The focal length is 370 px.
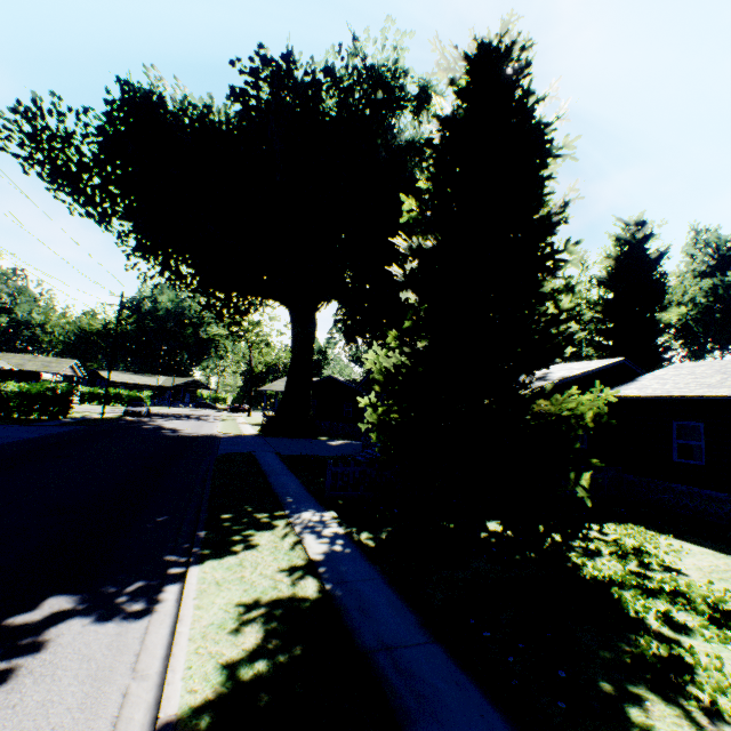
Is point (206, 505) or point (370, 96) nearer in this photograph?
point (206, 505)

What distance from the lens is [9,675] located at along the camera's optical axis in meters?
3.79

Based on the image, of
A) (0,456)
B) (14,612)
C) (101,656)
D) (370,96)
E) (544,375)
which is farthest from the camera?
(370,96)

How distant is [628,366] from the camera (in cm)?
1922

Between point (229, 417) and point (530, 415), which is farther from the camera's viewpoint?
point (229, 417)

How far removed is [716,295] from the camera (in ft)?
140

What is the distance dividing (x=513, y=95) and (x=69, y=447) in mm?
22656

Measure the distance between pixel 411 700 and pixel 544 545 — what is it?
6166 millimetres

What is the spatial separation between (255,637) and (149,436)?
23.7 meters

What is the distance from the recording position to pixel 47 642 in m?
4.32

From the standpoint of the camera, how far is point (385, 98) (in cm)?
3678

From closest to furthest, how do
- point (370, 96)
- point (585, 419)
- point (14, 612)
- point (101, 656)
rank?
point (101, 656)
point (14, 612)
point (585, 419)
point (370, 96)

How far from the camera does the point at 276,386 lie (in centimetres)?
4919

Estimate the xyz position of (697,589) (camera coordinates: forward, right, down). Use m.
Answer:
(7.25, 6.58, 4.45)

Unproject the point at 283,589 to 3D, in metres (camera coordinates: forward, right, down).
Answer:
(5.76, -1.29, 3.54)

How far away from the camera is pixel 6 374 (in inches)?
1855

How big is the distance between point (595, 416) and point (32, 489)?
14.8 metres

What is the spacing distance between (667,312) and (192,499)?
1734 inches

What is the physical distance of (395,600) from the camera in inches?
226

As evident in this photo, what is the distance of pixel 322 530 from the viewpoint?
866 centimetres

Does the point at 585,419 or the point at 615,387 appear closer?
the point at 585,419

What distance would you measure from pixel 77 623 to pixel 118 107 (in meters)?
32.7

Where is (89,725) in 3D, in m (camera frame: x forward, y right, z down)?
(3.31, -2.50, 3.27)
